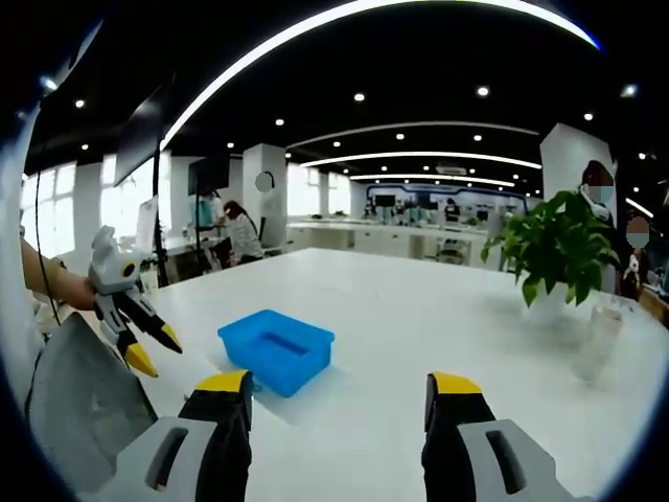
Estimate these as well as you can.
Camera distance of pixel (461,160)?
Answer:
Somewhere near 4.10 metres.
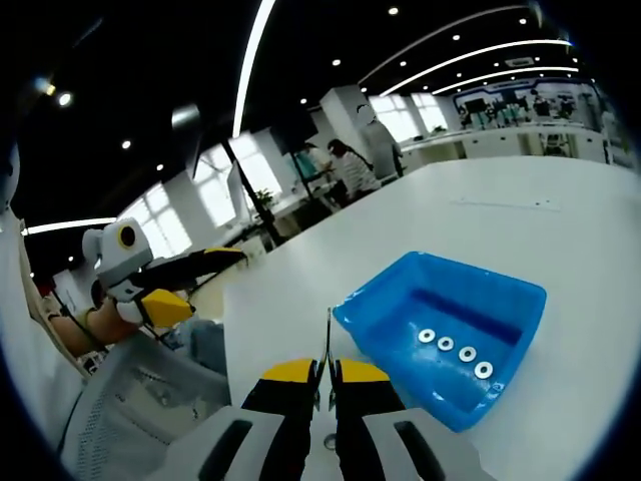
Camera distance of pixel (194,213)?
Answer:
Somewhere near 3.63 metres.
